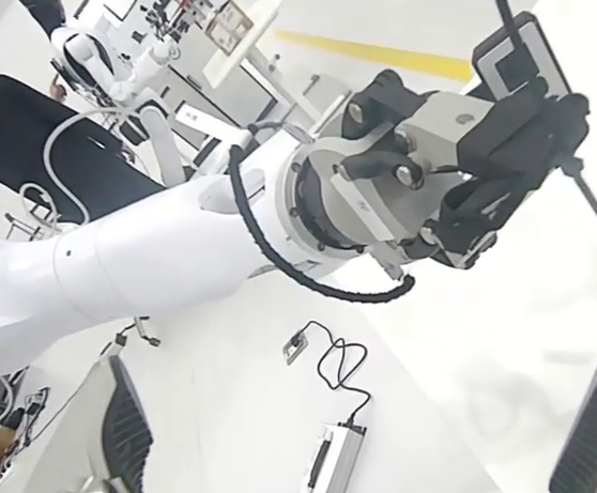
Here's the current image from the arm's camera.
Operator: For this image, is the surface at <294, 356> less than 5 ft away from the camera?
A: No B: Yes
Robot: A
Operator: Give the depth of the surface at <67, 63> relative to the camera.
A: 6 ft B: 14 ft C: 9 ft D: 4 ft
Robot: C
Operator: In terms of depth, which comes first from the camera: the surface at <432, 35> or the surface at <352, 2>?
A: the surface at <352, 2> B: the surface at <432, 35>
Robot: B
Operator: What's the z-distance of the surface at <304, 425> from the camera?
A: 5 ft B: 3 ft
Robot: A
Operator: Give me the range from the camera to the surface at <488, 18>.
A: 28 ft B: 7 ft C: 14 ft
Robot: B
